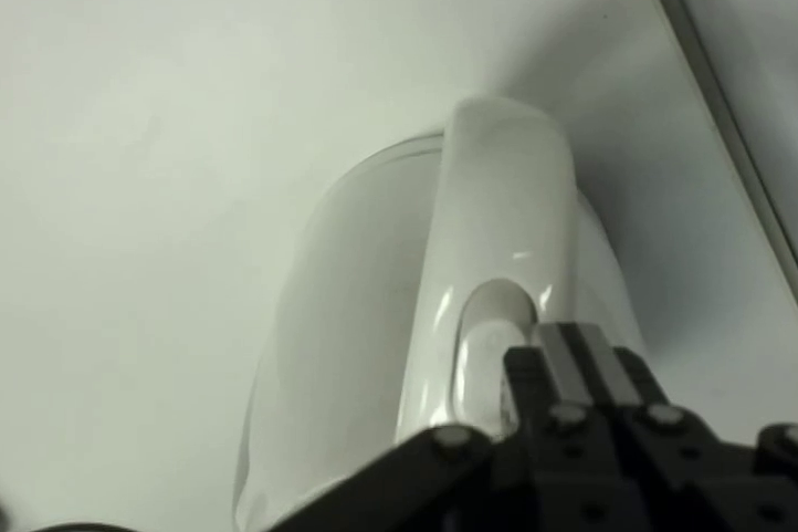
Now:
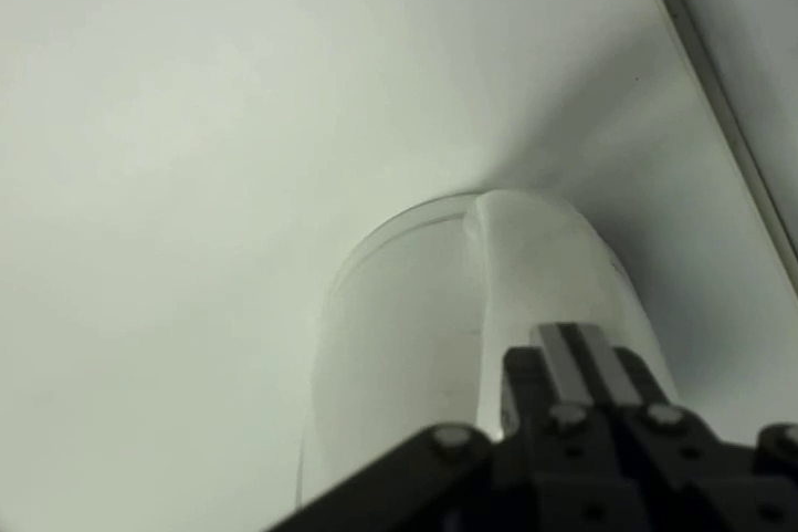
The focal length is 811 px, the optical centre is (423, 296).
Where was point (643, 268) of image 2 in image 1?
[620, 220]
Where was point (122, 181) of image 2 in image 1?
[108, 118]
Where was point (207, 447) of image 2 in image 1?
[185, 393]
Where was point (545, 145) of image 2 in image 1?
[524, 91]
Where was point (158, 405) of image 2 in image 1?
[138, 348]
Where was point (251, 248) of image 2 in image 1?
[233, 189]
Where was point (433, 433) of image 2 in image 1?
on the gripper
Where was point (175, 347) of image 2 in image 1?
[156, 289]
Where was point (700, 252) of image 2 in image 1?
[676, 205]
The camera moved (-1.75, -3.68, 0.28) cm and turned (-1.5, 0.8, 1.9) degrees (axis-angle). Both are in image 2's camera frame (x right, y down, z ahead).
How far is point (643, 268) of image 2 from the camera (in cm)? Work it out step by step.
In image 1: (620, 220)
Lens distortion: small
Without the rotation = (620, 220) rotated by (1.5, -0.8, -1.9) degrees = (606, 193)
Disparity in y = 193 - 268 = -75 px
Pixels from centre = 193 - 296 = -103 px
Depth = (focal length · move down - pixels from centre · move ahead) / disparity = (811 · (-3.68) - (-103) · 0.28) / (-75) = (-2984.48 - (-28.84)) / (-75) = -2955.64 / (-75) = 39.4 cm
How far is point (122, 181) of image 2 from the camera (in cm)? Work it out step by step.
In image 1: (108, 118)
Lens distortion: small
Without the rotation = (108, 118) rotated by (1.5, -0.8, -1.9) degrees = (87, 105)
Disparity in y = 105 - 181 = -76 px
Pixels from centre = 105 - 296 = -191 px
Depth = (focal length · move down - pixels from centre · move ahead) / disparity = (811 · (-3.68) - (-191) · 0.28) / (-76) = (-2984.48 - (-53.48)) / (-76) = -2931 / (-76) = 38.6 cm
